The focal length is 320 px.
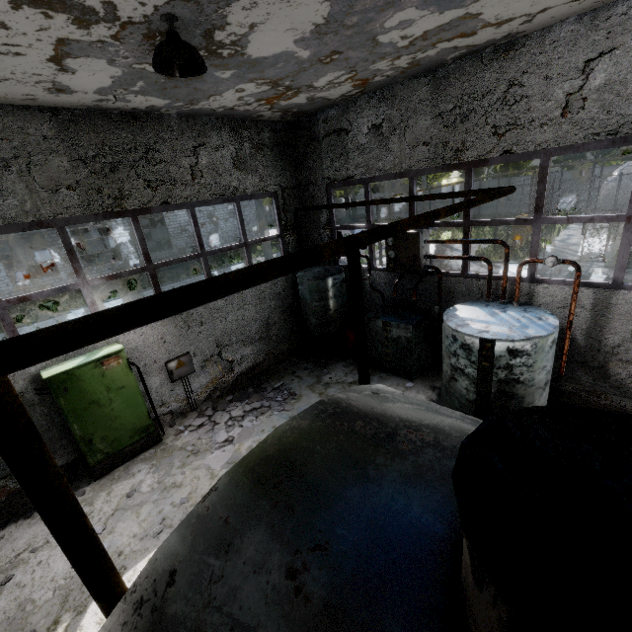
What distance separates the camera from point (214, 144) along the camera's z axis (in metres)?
7.69

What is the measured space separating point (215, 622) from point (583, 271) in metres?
18.9

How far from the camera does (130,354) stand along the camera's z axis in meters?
7.09

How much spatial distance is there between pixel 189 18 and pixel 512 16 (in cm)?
451

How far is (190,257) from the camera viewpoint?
7.74 metres

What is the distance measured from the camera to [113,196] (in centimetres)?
637

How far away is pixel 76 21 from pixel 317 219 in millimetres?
7066

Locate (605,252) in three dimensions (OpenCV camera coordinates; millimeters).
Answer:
(14009, -3079, 15273)

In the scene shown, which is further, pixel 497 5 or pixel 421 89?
pixel 421 89

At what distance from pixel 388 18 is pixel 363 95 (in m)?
3.65

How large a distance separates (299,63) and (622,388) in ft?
27.4

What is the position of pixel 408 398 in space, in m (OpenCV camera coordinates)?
(0.65, 0.58, 2.22)

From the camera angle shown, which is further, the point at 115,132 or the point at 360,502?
the point at 115,132

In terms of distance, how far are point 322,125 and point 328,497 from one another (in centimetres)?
938

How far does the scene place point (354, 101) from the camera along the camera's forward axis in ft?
25.4

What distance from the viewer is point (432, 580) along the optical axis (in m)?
1.01

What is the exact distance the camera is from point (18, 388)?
5805mm

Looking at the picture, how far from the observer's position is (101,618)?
4262 mm

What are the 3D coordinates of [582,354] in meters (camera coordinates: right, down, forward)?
(5.35, 0.76, 6.35)

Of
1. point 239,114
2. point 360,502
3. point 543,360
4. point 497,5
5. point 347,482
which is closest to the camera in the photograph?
point 360,502

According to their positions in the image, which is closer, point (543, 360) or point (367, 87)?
point (543, 360)

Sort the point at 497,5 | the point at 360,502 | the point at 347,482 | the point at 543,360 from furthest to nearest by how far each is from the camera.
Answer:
the point at 543,360 > the point at 497,5 > the point at 347,482 > the point at 360,502

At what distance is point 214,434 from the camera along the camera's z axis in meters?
7.36
